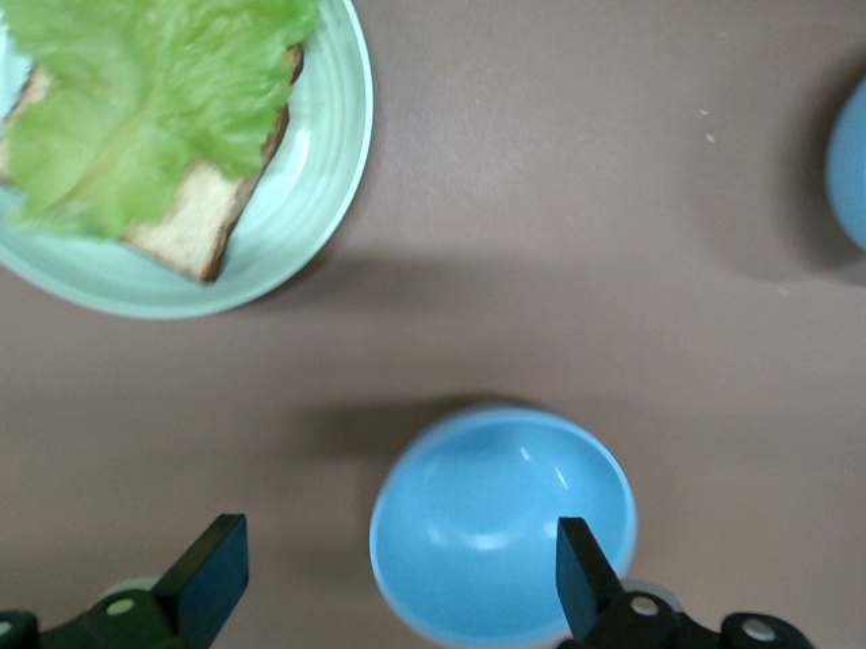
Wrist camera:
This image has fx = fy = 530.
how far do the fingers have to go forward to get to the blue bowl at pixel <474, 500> about 13.4 centimeters
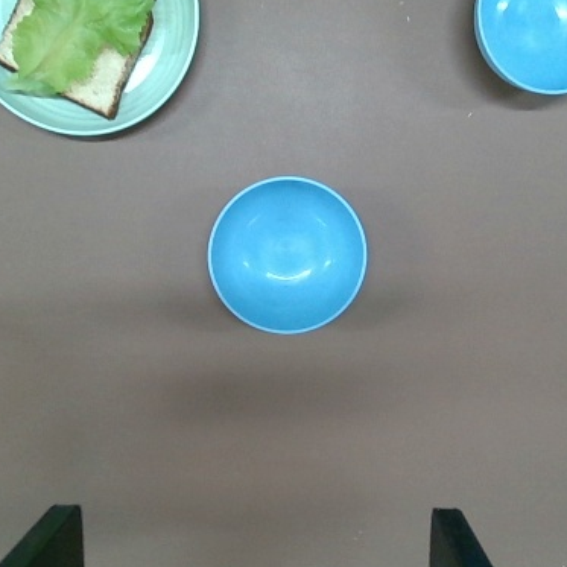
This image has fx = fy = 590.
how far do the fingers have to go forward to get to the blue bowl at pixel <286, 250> about 38.5 centimeters
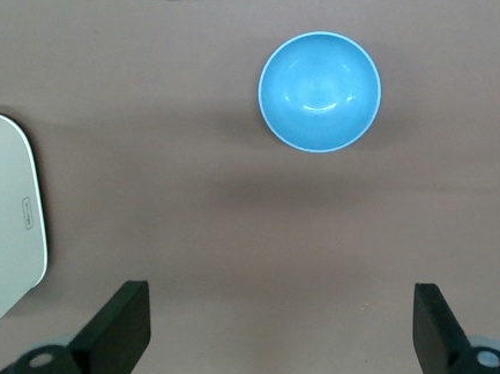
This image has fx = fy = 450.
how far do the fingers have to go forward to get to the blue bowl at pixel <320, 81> about 37.7 centimeters
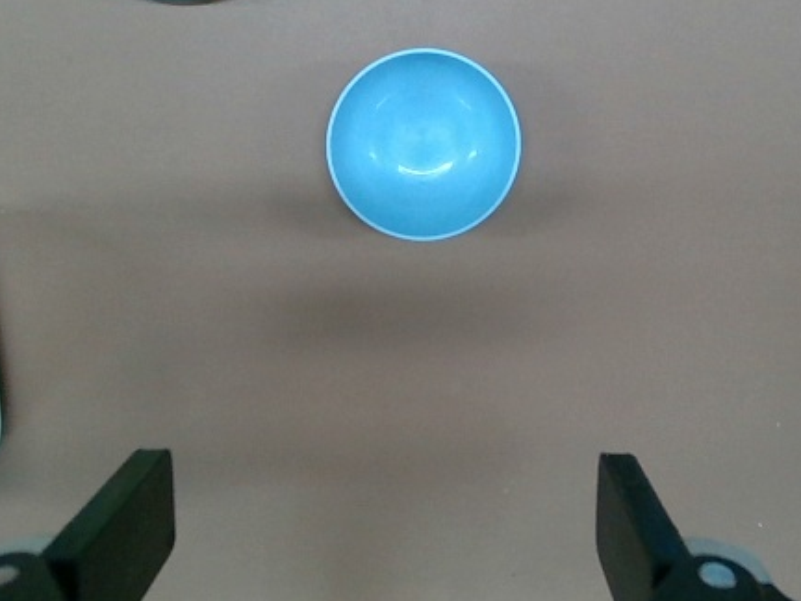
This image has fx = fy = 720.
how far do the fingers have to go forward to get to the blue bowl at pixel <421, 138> about 38.4 centimeters
